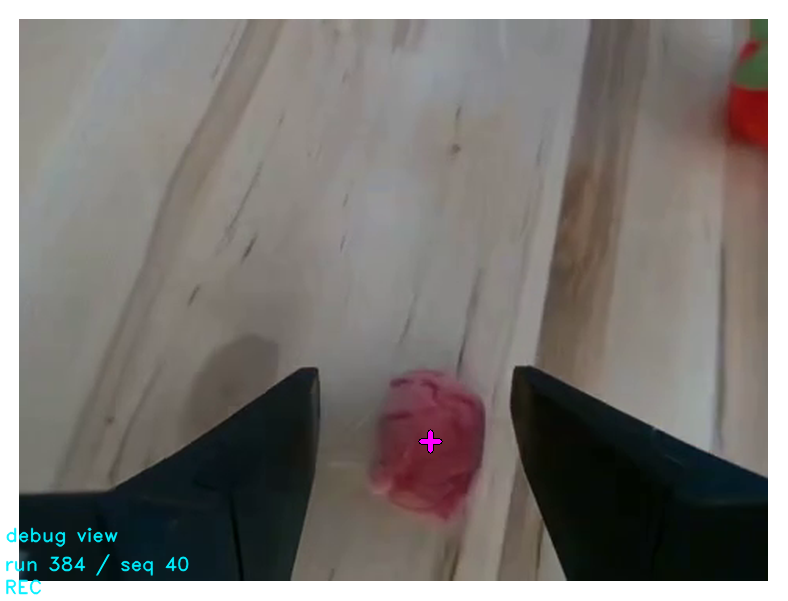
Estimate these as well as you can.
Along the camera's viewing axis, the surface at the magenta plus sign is 4 in out.
